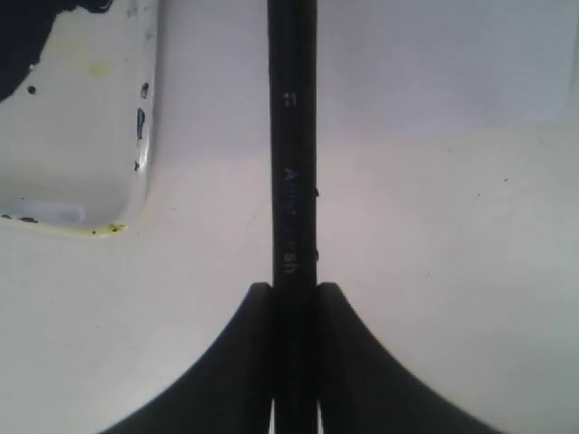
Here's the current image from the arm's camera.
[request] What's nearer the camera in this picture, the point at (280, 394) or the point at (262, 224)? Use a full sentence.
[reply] Of the point at (280, 394) and the point at (262, 224), nearest the camera position is the point at (280, 394).
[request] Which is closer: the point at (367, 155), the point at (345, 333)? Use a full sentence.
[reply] Of the point at (367, 155) and the point at (345, 333), the camera is closer to the point at (345, 333).
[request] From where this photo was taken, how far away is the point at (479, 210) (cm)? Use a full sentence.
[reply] The point at (479, 210) has a depth from the camera of 20.8 centimetres.
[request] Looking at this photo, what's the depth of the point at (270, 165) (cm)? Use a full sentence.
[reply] In this image, the depth of the point at (270, 165) is roughly 20.3 centimetres.
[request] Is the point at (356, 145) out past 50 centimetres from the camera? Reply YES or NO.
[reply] NO
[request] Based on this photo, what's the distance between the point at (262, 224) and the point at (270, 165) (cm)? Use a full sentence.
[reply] Measured in 3D, the distance from the point at (262, 224) to the point at (270, 165) is 3.2 centimetres.
